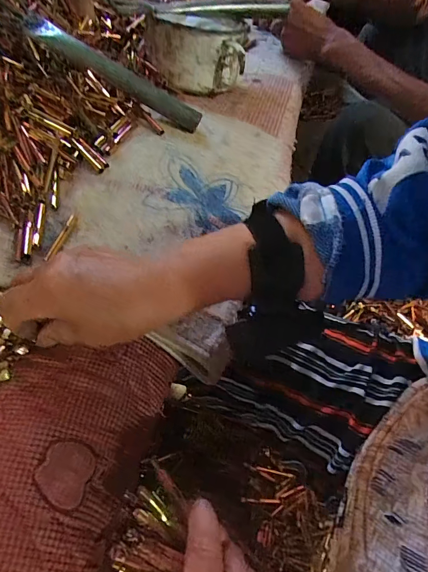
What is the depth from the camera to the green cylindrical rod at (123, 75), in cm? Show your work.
Edges: (25, 19), (198, 125)
Actual size parallel to the image plane ~ 23.2 cm
Size in pixels = sqrt((198 - 25)**2 + (125 - 19)**2) = 203 px
Focal length ~ 390 px
Distance = focal length * actual size / size in pixels = 390 * 23.2 / 203 = 44.6 cm
